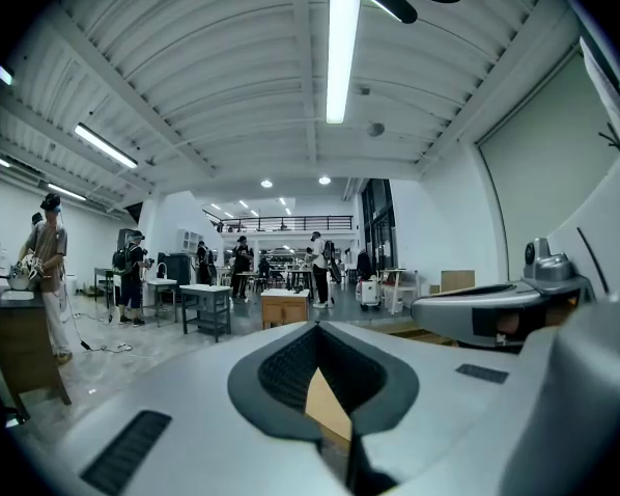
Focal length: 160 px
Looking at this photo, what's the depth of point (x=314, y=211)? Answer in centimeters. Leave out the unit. 549
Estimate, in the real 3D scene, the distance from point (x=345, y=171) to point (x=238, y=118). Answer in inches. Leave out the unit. 69
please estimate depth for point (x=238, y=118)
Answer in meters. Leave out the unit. 1.52
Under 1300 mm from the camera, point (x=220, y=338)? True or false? False
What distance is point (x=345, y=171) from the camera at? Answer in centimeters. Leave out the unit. 240
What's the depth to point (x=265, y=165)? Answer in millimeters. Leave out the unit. 2450
